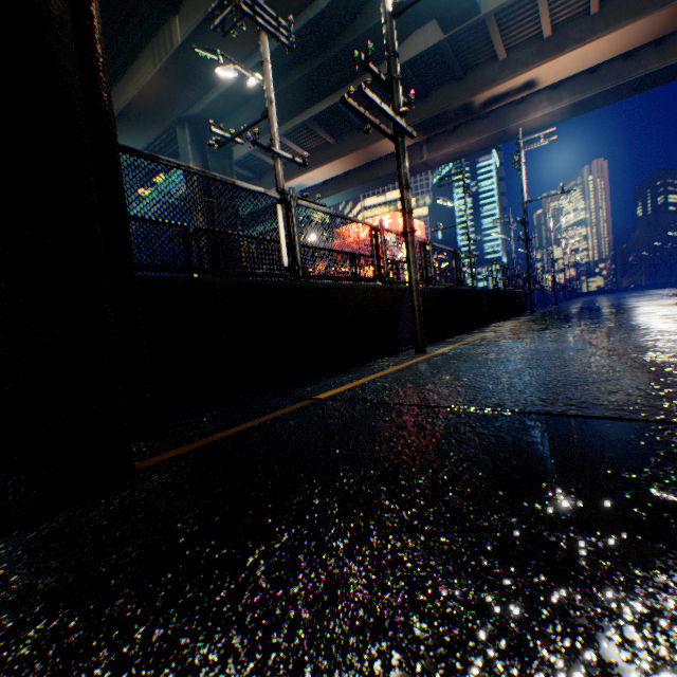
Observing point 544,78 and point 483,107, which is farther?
point 483,107

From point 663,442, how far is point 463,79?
957 inches

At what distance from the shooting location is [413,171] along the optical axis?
28.6m

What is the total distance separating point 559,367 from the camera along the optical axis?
3.68 m

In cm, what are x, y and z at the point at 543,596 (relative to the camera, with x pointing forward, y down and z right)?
(88, 67, 53)

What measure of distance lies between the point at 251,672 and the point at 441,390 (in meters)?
2.72

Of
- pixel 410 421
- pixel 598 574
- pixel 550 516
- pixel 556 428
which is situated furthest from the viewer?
pixel 410 421

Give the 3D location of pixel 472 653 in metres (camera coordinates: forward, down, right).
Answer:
(0.75, 0.70, 0.30)

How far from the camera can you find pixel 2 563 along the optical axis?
49.9 inches

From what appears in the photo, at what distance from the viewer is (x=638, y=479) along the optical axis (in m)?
1.36

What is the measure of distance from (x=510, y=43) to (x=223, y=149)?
1736 centimetres

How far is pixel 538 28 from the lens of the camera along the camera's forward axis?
1692 cm

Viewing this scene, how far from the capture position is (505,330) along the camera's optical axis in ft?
30.5

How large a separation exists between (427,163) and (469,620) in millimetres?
31028

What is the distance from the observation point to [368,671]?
74 cm

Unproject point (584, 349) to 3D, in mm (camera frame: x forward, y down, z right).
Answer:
(4680, 154, 3400)

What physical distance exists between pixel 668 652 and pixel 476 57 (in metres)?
24.8

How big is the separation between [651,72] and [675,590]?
2894 centimetres

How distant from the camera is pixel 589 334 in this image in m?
6.28

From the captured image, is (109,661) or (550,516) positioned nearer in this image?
(109,661)

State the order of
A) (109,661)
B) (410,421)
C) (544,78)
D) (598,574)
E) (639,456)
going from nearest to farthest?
(109,661)
(598,574)
(639,456)
(410,421)
(544,78)

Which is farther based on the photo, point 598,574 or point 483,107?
point 483,107

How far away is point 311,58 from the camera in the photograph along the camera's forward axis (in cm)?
1599
